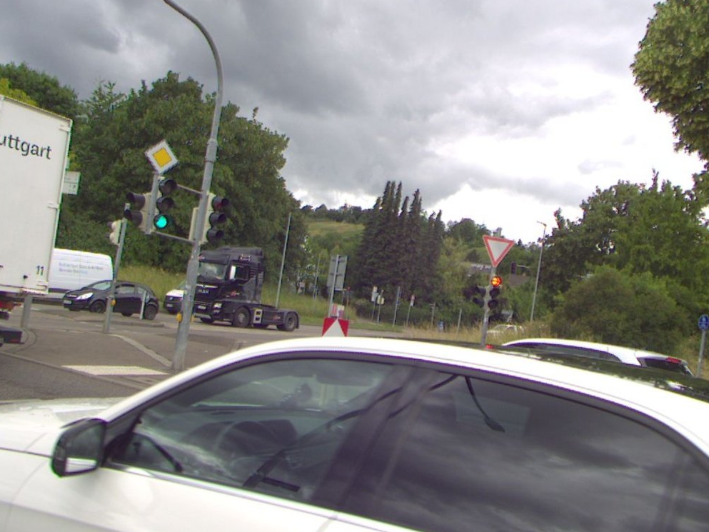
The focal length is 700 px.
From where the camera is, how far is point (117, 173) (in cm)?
5609

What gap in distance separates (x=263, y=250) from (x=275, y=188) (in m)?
5.46

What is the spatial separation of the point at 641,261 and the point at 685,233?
9.56 feet

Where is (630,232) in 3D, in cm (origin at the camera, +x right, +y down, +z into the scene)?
(1451, -169, 3665)

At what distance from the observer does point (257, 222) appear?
62.8 metres

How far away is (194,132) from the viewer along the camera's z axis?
58.2 m

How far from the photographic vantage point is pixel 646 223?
3480cm

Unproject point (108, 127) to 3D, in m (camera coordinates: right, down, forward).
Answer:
(-21.89, -11.75, 64.24)

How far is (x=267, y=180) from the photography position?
207ft

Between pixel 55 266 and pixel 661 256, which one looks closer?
pixel 55 266

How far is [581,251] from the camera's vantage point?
4358 cm

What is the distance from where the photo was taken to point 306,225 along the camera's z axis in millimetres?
73400

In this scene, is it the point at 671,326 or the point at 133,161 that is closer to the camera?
the point at 671,326

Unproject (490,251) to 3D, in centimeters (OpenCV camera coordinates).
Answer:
(345, -36, 1784)

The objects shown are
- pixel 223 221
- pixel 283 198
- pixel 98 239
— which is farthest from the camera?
pixel 283 198

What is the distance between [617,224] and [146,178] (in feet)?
115

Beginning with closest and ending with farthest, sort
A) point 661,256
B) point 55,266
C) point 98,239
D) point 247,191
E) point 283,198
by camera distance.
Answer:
point 55,266
point 661,256
point 98,239
point 247,191
point 283,198

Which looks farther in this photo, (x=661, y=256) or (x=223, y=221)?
(x=661, y=256)

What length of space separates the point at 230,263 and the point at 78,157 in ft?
74.1

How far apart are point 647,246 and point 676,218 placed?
2.38 metres

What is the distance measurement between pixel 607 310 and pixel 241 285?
1668 centimetres

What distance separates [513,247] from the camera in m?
17.9

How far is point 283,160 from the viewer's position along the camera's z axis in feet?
203
